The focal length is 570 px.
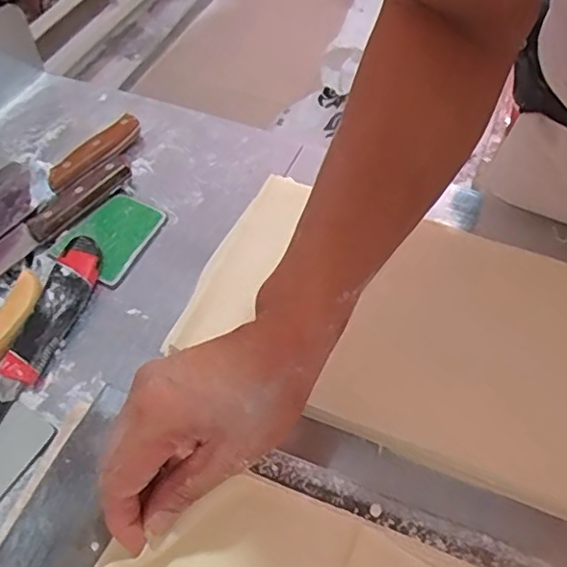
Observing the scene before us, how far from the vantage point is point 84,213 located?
0.58 m

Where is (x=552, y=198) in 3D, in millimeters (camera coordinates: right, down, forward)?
(258, -80, 542)

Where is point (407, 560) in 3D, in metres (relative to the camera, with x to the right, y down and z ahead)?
(0.076, 0.170, 0.342)

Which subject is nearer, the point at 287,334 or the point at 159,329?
the point at 287,334

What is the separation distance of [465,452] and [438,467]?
23 mm

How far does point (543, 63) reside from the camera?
465mm

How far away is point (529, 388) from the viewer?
454 millimetres

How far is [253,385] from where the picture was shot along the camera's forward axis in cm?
30.2

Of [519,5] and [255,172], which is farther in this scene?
[255,172]

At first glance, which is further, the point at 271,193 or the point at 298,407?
the point at 271,193

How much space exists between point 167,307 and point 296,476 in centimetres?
20.9

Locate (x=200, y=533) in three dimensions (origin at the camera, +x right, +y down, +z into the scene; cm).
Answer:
(-5.2, 15.9, 35.7)

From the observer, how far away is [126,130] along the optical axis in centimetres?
65.6

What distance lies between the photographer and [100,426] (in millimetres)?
412

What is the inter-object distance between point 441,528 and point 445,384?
4.43 inches

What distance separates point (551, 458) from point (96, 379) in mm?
370

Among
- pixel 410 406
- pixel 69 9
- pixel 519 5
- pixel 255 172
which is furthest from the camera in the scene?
pixel 69 9

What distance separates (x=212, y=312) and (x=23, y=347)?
0.521 feet

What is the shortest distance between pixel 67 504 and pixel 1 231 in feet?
1.01

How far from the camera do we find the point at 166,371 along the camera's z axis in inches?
12.28

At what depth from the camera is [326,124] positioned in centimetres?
168.6

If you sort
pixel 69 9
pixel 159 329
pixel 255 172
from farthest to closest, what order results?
1. pixel 69 9
2. pixel 255 172
3. pixel 159 329

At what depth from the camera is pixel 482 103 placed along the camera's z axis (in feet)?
1.23
